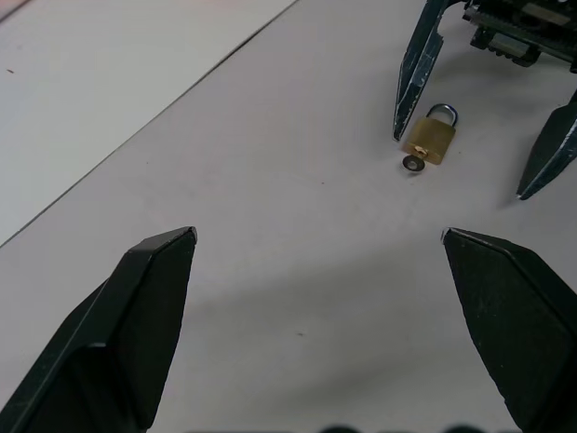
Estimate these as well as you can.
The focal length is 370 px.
Q: Need depth of pixel <259, 391> from the camera. [cm]
A: 15.9 centimetres.
Q: Need depth of pixel <182, 88> from the camera. [cm]
A: 24.9 centimetres.
Q: Distance from pixel <266, 219> to pixel <164, 221>? [cm]
A: 5.9 centimetres.
Q: whats closer to the camera pixel <491, 373> or pixel <266, 219>
A: Pixel <491, 373>.
Q: Could you estimate how far pixel <164, 221> is from the camera? [cm]
A: 20.7 centimetres.
Q: How far into the scene is pixel <191, 129>, counting from the camera? [cm]
A: 23.4 centimetres.
Q: From this vantage point, how far off is pixel <105, 153>? [cm]
A: 23.1 centimetres.
Q: How far apart, point to point, are pixel <491, 373> and pixel <182, 88>? [cm]
A: 23.8 centimetres.
